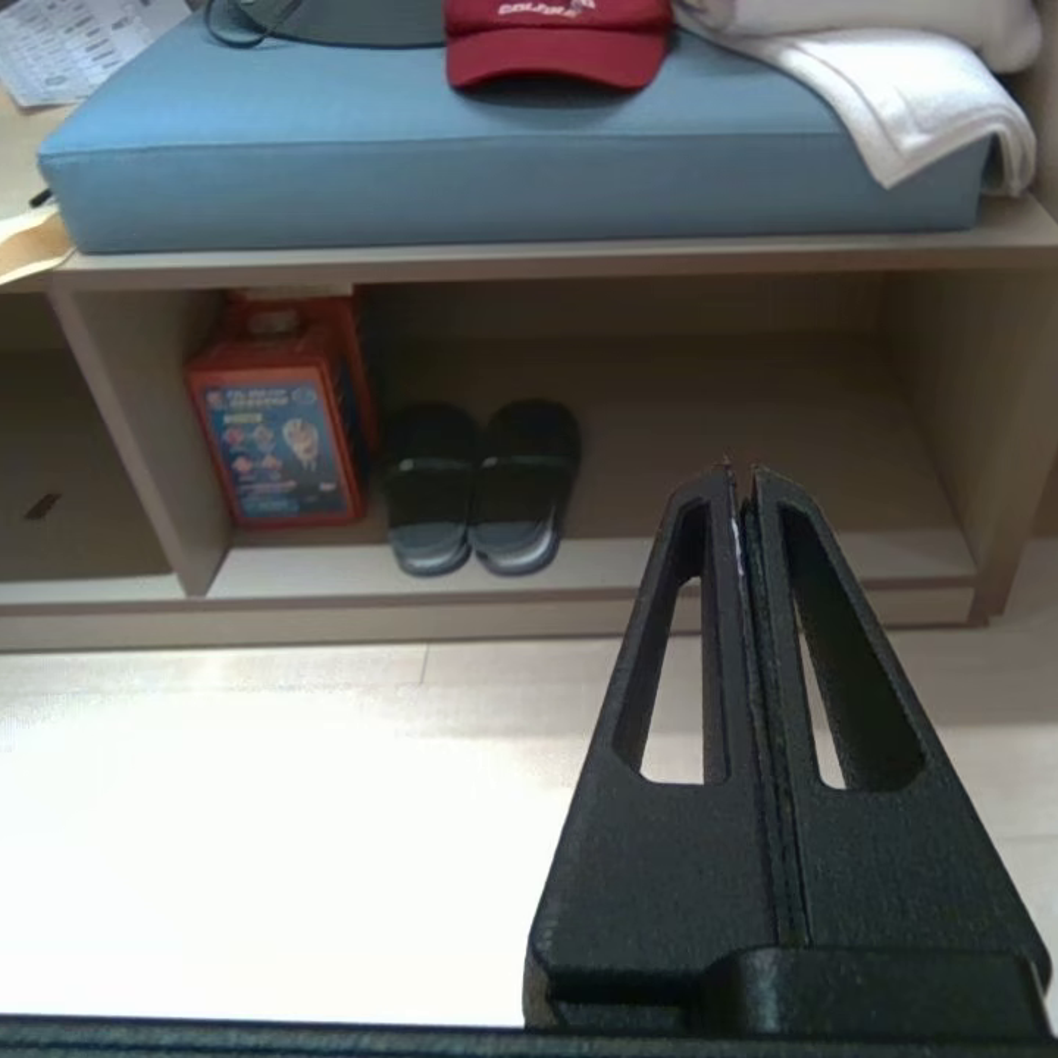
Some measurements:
1. Suppose the photo fades out column by column, beginning on the left. Is the blue-grey cushion at x=282, y=144 gone before the middle of the picture?
A: yes
B: no
A
2. For the blue-grey cushion at x=282, y=144 to be kept by the crop, which half of the frame should be trimmed off, right or left?
A: right
B: left
A
